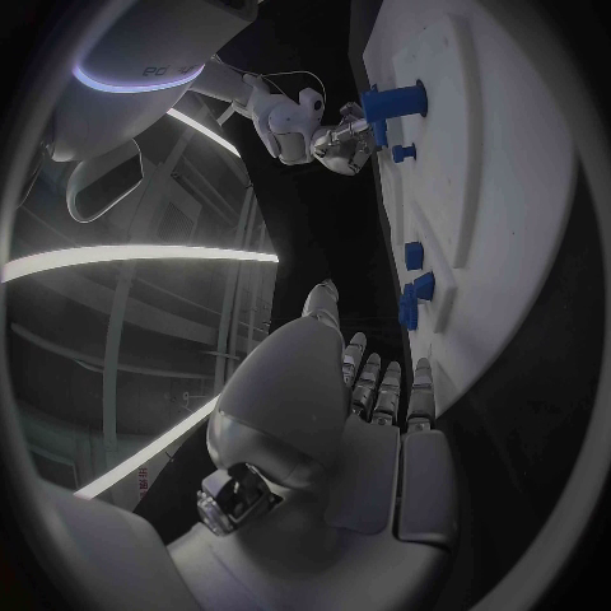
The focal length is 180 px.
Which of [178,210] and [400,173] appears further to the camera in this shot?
[178,210]

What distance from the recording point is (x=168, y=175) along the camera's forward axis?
5.276 feet

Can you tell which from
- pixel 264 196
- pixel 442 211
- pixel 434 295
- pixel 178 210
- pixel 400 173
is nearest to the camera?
pixel 442 211

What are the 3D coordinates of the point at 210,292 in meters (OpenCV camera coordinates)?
(-1.638, -0.183, 2.611)

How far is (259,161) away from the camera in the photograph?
1.19 meters

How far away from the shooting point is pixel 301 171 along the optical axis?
3.586ft

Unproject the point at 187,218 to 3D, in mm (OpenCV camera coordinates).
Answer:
(-1821, -1061, 2094)

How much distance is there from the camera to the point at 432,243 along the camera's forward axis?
0.395 feet

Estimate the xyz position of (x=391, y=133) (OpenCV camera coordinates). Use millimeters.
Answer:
(99, -163, 149)

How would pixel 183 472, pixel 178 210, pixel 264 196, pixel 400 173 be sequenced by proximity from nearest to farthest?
1. pixel 400 173
2. pixel 183 472
3. pixel 264 196
4. pixel 178 210

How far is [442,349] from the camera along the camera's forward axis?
127 mm

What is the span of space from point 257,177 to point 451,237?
1.59 metres

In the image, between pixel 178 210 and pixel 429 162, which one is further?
pixel 178 210

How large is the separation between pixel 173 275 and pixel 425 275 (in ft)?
8.95

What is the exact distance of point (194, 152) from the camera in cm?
196.4

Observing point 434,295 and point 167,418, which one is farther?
point 167,418

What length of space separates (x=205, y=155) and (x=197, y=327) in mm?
2319

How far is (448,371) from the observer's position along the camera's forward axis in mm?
112

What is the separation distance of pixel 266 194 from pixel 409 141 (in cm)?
150.3

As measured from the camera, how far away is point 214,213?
8.555 ft

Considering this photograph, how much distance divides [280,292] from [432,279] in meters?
1.74

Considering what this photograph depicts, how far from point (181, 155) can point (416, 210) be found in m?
3.11

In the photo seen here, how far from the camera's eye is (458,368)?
0.09 m
